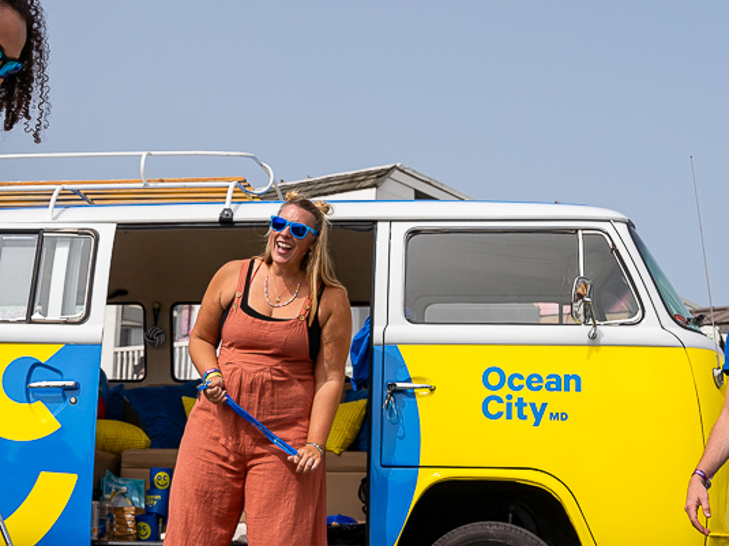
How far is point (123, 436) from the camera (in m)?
6.246
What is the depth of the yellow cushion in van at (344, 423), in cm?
591.8
